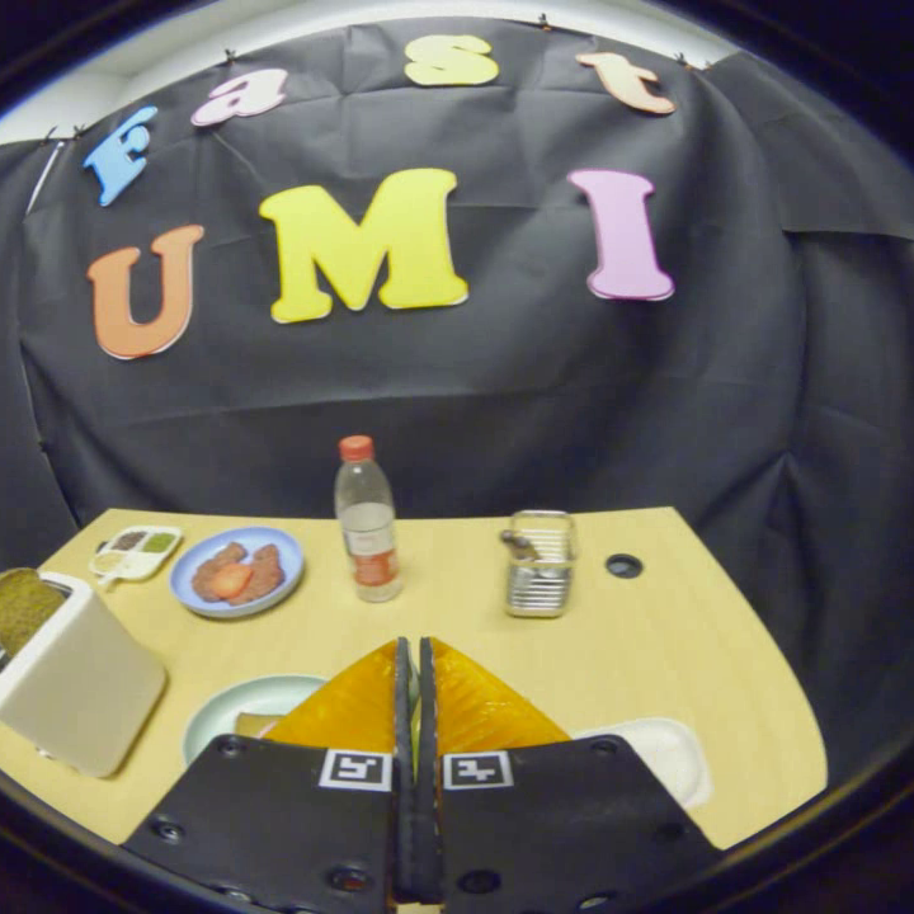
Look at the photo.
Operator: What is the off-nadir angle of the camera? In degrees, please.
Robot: 65 deg
